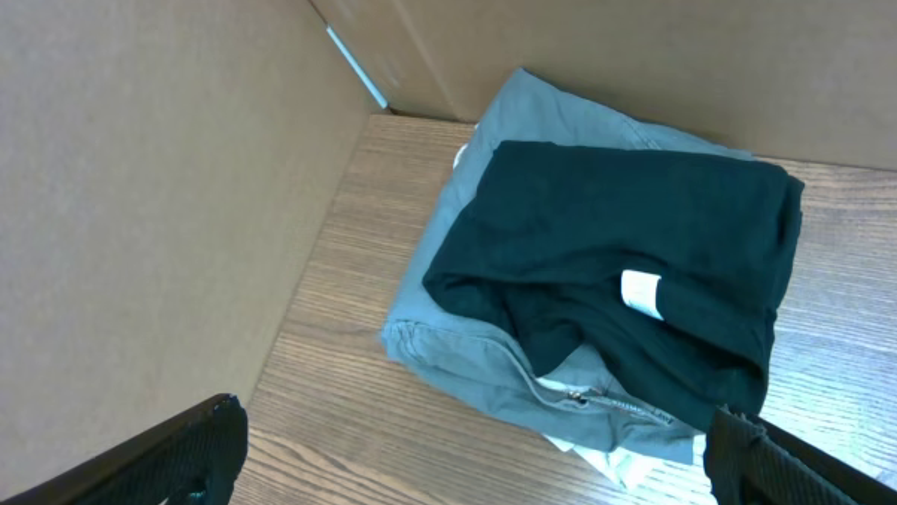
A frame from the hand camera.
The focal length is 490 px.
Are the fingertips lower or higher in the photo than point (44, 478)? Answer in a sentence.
The fingertips are higher in the photo.
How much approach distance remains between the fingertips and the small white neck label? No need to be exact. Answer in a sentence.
Only counting the approach direction, the small white neck label is forward of the fingertip plane by 21 cm.
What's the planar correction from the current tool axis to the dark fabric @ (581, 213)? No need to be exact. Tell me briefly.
Shift 8 cm to the right and 6 cm down.
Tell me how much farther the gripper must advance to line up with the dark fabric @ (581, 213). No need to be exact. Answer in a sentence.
Counting only the direction the gripper points, the dark fabric @ (581, 213) is ahead of the jaw tips by 26 cm.
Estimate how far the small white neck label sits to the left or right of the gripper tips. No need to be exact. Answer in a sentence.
The left-right offset of the small white neck label with respect to the end effector is 11 cm to the right.
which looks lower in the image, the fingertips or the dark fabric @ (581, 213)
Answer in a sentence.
In the image, the fingertips appear lower than the dark fabric @ (581, 213).
